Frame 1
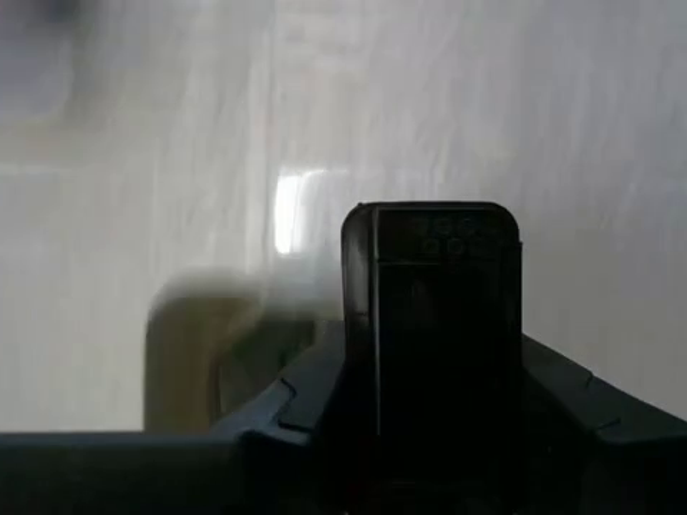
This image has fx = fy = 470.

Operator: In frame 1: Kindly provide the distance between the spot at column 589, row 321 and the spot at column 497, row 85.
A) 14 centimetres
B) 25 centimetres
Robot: A)
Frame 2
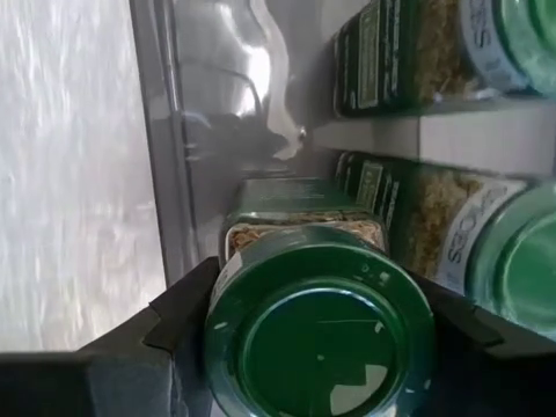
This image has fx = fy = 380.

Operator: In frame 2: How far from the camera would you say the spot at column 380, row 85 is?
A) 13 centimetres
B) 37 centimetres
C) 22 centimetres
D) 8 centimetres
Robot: A)
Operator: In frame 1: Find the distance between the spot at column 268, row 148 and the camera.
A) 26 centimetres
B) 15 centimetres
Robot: A)
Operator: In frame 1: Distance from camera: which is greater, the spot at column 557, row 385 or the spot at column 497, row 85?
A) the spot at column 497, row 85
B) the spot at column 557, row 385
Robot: A)
